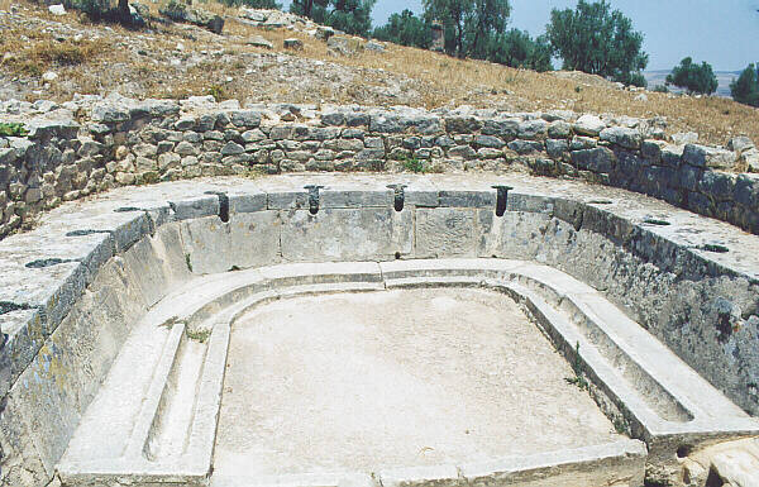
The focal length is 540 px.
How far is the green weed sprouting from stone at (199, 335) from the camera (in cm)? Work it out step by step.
Edge pixels: (186, 333), (210, 332)
Physical size ≈ 25.7 cm
Apparent size = √((210 − 186)² + (333 − 332)²) = 24 px
Depth = focal length × physical size ÷ apparent size = 540 × 25.7 ÷ 24 = 578.2 cm
